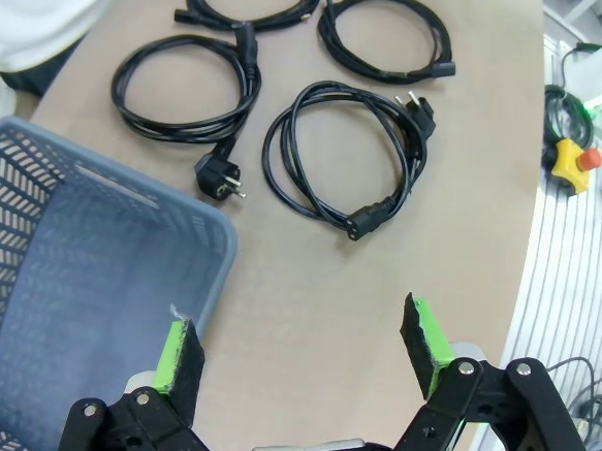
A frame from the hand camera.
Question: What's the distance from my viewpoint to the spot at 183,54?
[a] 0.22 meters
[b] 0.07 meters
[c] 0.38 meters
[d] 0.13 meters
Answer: c

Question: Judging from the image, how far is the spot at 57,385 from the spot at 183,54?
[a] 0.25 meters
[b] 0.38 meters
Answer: b

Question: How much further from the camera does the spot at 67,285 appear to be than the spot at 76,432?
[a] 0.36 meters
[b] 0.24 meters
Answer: b

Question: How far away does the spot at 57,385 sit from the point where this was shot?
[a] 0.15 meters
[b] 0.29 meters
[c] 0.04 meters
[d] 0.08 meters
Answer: b

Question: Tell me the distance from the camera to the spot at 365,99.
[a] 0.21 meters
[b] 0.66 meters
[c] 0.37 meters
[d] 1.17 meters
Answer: c

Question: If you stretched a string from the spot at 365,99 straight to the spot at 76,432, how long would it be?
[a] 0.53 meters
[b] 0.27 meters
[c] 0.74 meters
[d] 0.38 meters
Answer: d

